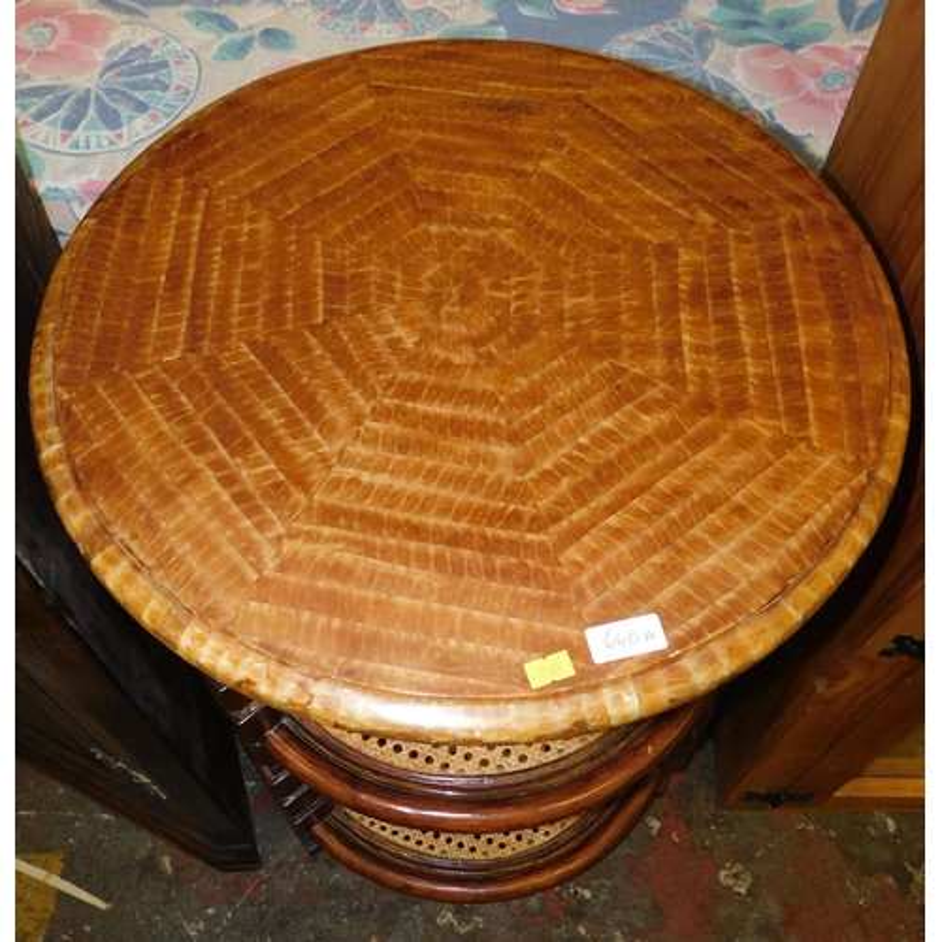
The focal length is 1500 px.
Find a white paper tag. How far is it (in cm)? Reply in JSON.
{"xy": [626, 637], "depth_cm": 89.8}
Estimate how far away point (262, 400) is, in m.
0.97
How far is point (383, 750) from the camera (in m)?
1.13
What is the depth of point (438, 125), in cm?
111.2
